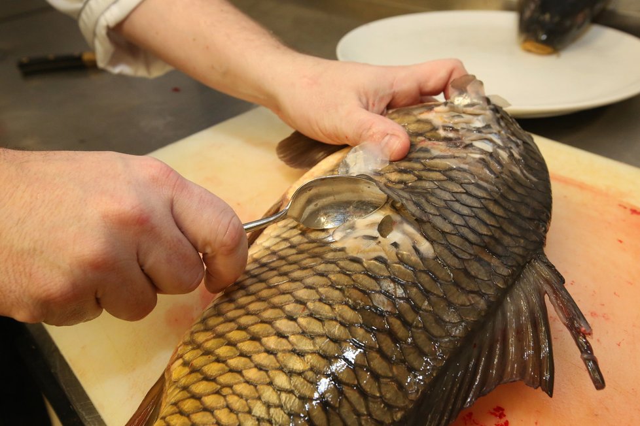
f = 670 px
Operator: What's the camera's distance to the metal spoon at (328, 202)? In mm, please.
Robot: about 424 mm
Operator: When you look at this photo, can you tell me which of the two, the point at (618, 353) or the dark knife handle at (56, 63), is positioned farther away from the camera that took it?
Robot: the dark knife handle at (56, 63)
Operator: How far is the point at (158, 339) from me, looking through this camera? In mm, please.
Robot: about 446 mm
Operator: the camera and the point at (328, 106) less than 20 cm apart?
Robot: nope
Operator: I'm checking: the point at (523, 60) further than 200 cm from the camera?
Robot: nope
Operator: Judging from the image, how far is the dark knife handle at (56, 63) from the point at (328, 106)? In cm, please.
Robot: about 45.8 cm
